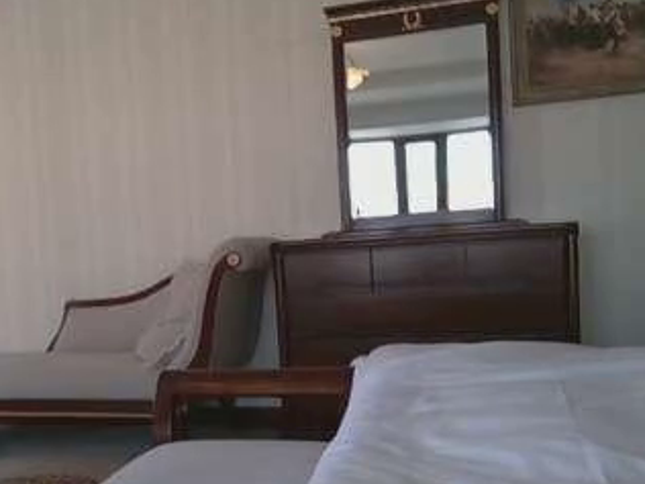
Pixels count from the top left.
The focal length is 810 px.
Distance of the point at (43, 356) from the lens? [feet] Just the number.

12.0

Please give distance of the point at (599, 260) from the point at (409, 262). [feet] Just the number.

2.9

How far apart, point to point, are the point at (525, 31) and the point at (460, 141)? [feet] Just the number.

1.7

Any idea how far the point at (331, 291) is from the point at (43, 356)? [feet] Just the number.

4.8

